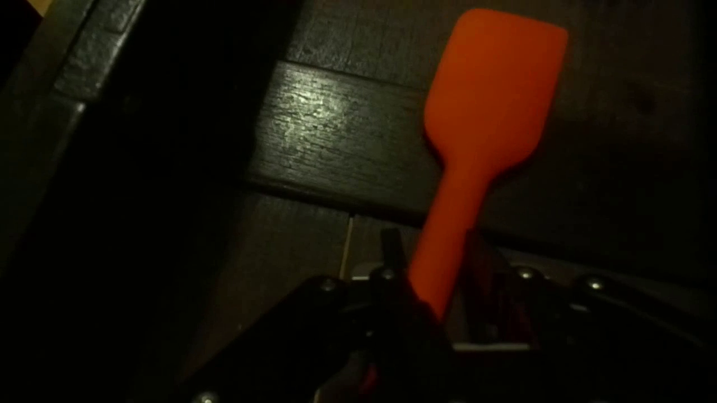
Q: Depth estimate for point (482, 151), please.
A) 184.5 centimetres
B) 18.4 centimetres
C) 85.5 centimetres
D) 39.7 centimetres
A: B)
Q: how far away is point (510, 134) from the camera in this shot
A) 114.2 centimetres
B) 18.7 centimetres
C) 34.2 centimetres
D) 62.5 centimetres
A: B)
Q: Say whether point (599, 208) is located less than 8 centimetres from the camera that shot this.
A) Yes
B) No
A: B)
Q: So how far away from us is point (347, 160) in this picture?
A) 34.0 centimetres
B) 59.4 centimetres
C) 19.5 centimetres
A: C)
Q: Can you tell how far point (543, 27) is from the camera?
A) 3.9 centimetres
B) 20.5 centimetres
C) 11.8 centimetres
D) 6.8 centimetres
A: B)
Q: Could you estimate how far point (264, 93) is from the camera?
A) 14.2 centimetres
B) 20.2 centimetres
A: B)
